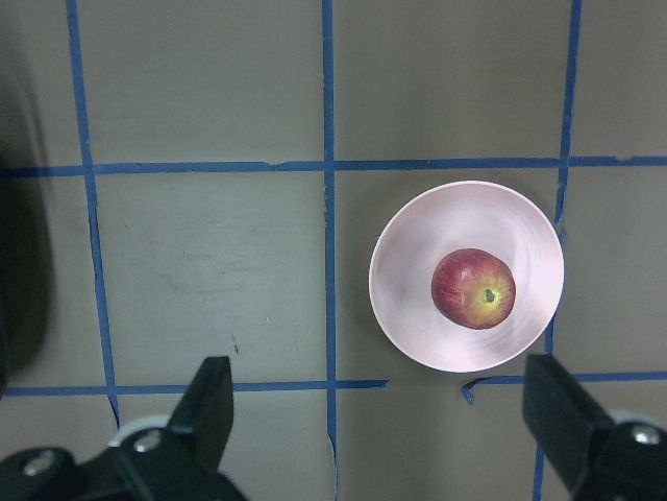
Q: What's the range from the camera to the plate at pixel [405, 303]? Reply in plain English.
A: Roughly 50.8cm.
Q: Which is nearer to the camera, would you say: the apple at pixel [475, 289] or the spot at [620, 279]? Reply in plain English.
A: The apple at pixel [475, 289] is closer.
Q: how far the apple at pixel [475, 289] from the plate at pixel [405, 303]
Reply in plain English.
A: They're about 9.0cm apart.
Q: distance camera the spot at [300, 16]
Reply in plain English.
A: 46.1cm or so.
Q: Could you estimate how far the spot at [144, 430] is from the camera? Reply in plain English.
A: 10.2cm or so.
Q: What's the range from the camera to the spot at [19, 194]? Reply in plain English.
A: 48.3cm.
